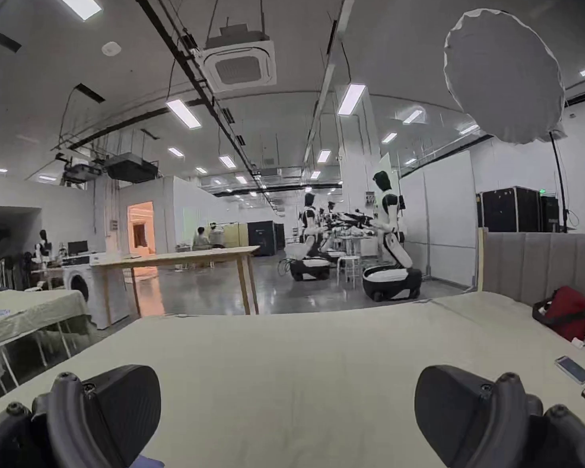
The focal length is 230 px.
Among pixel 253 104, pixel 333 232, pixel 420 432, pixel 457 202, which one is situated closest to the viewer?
pixel 420 432

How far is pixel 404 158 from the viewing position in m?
8.672

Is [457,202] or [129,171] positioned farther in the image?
[129,171]

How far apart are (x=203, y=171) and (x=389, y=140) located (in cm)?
734.1

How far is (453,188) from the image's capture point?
8.145 ft

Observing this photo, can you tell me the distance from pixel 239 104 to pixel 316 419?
748.6cm

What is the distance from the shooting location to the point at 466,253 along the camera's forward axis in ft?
7.594

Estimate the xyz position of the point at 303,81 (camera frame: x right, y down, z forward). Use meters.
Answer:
(0.311, -4.111, 5.246)

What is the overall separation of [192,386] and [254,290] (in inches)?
77.92

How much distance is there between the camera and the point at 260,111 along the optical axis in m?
6.673

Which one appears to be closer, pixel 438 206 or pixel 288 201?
pixel 438 206

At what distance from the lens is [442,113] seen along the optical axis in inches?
244.12

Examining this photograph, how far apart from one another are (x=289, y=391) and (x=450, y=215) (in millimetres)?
3100

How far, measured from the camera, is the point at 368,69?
4.674 meters

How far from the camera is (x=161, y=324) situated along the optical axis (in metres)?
0.927

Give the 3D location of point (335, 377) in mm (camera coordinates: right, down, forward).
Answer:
(115, 373, 507)

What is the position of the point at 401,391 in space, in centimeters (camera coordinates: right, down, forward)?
(25.9, 36.1, 40.1)

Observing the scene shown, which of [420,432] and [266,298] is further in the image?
[266,298]

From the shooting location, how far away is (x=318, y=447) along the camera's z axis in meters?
0.277

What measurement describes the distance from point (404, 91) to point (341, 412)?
7736 mm

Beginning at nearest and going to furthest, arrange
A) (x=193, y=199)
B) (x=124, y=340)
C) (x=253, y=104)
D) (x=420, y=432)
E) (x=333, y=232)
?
1. (x=420, y=432)
2. (x=124, y=340)
3. (x=333, y=232)
4. (x=253, y=104)
5. (x=193, y=199)

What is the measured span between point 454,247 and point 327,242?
116.42 inches

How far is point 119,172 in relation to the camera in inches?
205.72
